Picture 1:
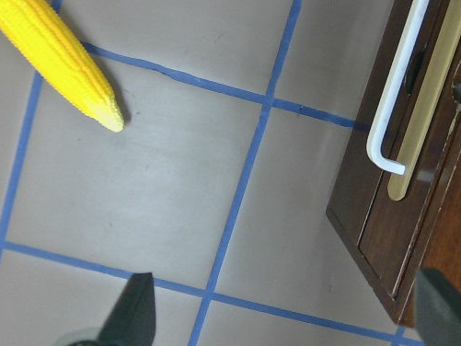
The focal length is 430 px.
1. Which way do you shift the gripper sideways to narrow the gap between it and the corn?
left
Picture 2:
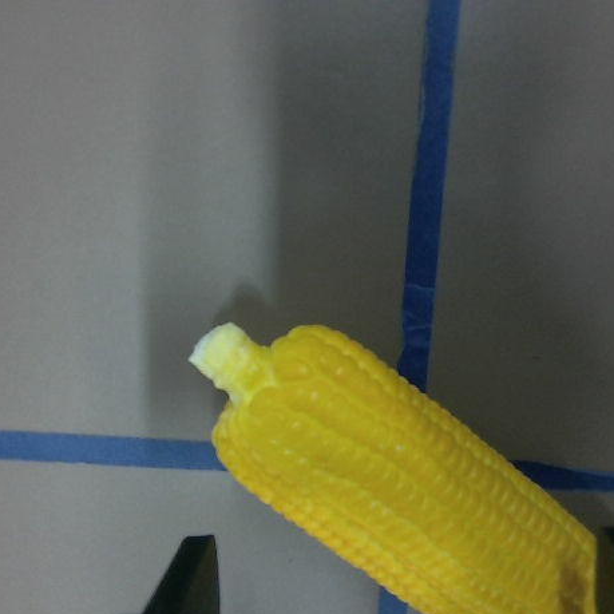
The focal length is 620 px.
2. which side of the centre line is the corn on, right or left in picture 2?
right
